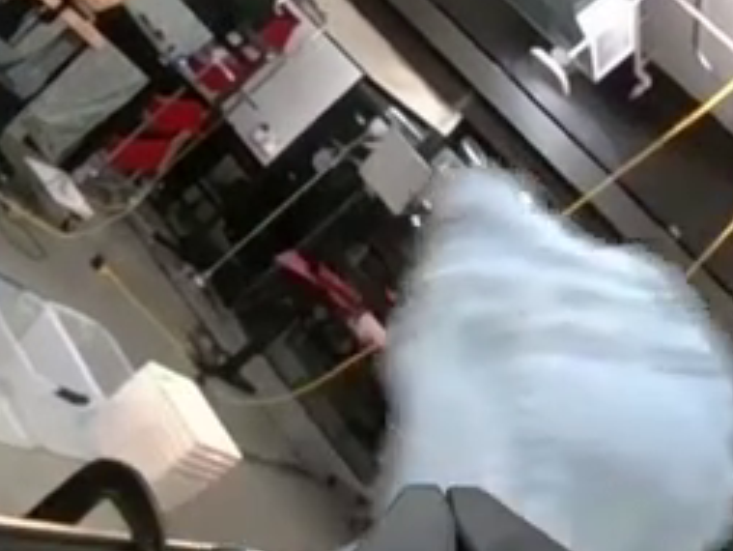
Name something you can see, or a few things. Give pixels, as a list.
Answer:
- pale blue denim jeans (557, 395)

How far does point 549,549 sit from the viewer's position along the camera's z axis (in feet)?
0.27

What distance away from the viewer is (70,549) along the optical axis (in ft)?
2.22

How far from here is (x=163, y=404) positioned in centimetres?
344.4

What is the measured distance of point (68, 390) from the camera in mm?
3250
